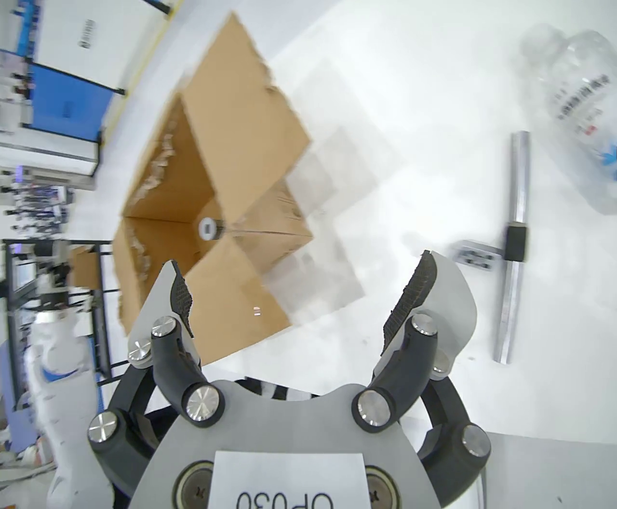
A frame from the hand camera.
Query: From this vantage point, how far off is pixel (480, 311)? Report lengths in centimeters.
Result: 23.9
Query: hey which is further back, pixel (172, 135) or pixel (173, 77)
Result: pixel (173, 77)
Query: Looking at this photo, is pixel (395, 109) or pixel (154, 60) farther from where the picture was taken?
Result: pixel (154, 60)
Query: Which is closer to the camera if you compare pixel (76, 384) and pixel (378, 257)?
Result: pixel (378, 257)
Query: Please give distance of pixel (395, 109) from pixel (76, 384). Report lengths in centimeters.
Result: 81.1
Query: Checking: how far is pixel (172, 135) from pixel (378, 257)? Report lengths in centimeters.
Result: 37.1
